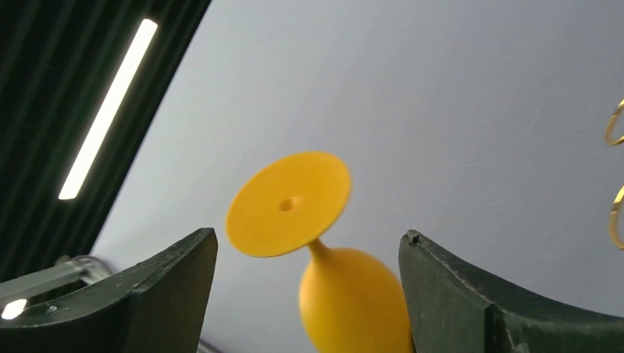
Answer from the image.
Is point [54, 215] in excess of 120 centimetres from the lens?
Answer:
Yes.
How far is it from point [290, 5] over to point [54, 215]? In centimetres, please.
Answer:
215.3 centimetres.
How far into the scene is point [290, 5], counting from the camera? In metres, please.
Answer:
0.747 metres.
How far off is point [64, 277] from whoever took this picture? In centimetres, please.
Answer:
77.8 centimetres.
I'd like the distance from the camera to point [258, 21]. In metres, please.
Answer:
0.760 metres.
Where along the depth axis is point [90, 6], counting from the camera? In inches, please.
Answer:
72.1 inches.
